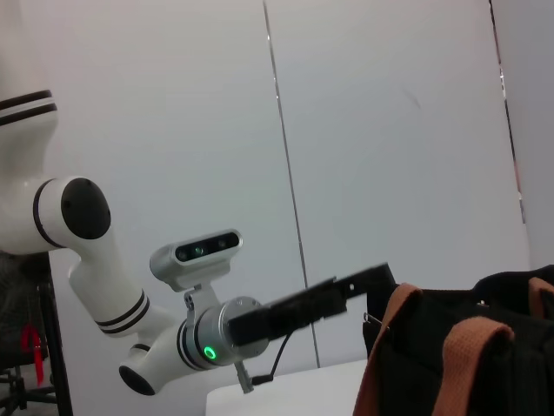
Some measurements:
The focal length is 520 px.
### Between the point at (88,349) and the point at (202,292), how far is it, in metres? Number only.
0.355

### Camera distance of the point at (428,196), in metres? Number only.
0.889

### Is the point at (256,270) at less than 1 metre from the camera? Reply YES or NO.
YES.

